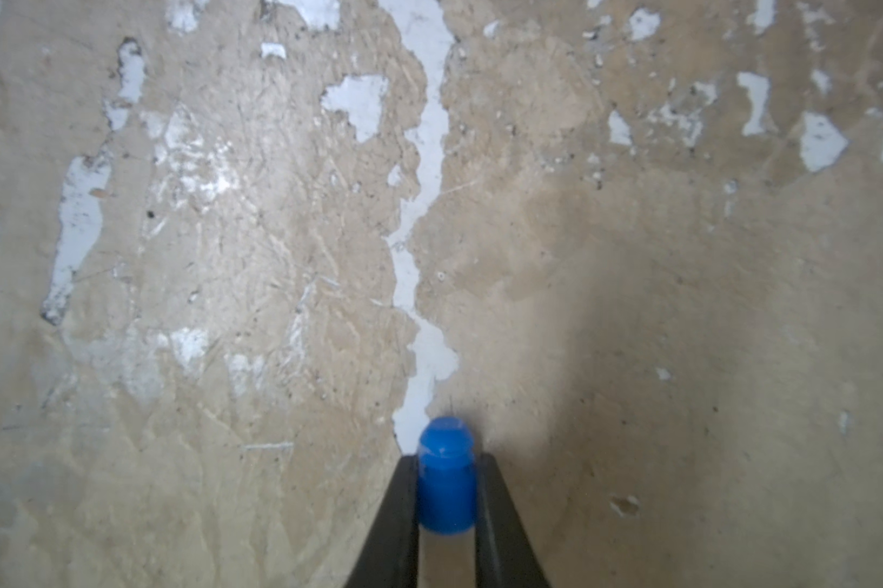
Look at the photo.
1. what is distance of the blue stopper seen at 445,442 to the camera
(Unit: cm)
8.7 cm.
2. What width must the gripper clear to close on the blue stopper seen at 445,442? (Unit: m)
0.013 m.
